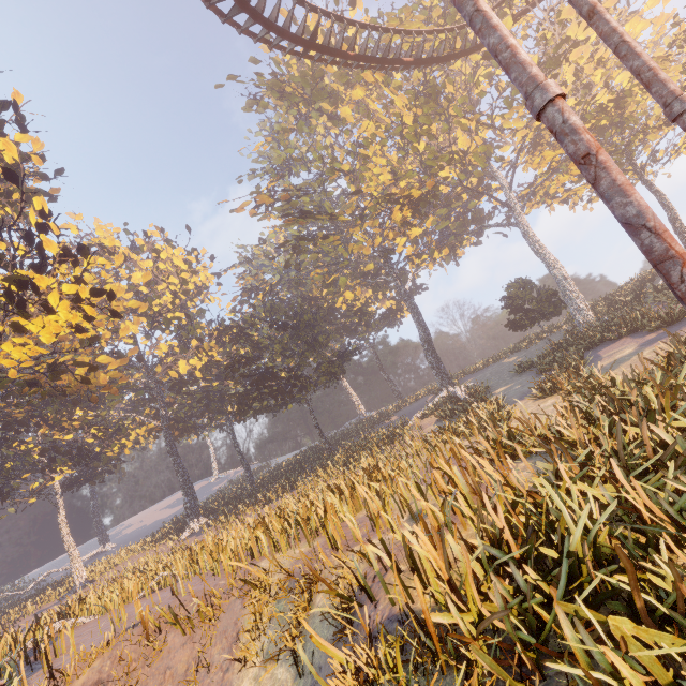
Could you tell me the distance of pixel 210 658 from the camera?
26.0 feet

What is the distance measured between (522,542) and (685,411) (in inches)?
147

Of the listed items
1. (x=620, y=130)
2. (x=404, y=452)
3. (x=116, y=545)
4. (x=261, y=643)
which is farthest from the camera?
(x=116, y=545)

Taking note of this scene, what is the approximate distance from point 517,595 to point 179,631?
8.82 metres

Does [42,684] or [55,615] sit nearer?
[42,684]

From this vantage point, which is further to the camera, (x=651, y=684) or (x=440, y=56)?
(x=440, y=56)

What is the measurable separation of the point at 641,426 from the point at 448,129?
2707 centimetres

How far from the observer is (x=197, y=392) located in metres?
43.5

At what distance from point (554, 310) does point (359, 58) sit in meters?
22.6

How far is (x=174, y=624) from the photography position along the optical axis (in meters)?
8.33

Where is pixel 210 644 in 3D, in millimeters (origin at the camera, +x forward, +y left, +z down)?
(7965, 3074, 7007)

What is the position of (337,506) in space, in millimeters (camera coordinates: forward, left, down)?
(11312, 194, 5391)

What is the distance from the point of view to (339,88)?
27.4 metres

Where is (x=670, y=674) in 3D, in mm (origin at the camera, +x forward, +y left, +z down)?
(2521, -2407, 2439)

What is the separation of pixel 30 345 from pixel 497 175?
119 ft

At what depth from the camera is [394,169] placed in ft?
90.7

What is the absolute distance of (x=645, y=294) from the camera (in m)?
26.7

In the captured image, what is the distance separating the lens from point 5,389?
20.8 m

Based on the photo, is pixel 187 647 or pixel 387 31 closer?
pixel 187 647

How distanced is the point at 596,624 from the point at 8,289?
20722mm

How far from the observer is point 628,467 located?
4.57m

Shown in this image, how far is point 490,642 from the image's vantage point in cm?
319

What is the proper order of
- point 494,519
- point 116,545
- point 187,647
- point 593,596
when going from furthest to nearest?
point 116,545
point 187,647
point 494,519
point 593,596
